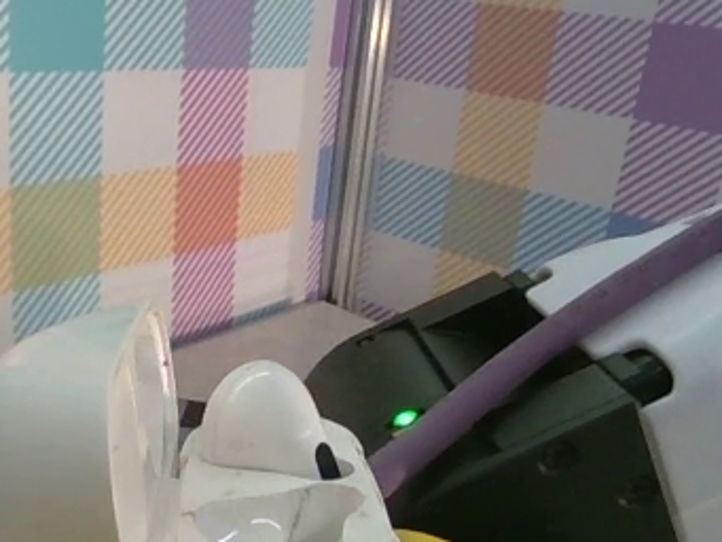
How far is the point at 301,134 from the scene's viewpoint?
0.906 m

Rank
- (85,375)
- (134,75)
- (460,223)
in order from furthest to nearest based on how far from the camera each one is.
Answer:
(460,223)
(134,75)
(85,375)

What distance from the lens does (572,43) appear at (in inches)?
32.12

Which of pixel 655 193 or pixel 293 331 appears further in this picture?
pixel 293 331

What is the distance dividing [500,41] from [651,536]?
767 mm

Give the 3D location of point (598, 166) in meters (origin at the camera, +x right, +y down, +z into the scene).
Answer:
(0.226, -0.101, 0.825)

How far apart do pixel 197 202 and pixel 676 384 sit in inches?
27.33

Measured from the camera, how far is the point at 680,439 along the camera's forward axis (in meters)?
0.145

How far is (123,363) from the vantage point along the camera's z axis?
0.225 ft

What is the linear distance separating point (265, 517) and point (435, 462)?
3.06 inches

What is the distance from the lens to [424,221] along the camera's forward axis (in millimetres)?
947

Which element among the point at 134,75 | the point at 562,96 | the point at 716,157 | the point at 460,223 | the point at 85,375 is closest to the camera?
the point at 85,375

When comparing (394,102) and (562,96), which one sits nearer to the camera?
(562,96)

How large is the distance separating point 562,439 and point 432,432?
0.070 ft

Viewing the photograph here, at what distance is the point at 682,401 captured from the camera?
143 mm

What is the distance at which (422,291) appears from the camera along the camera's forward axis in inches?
38.02

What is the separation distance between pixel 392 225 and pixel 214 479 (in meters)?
0.900

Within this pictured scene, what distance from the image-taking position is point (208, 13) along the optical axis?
748 millimetres

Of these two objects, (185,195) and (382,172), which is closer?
(185,195)

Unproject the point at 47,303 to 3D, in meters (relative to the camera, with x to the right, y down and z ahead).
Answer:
(-0.266, 0.028, 0.683)

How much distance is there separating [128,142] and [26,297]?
15.9 cm

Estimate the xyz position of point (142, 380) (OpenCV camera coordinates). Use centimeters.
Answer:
(-2.1, 1.0, 7.7)

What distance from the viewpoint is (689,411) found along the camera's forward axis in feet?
0.472
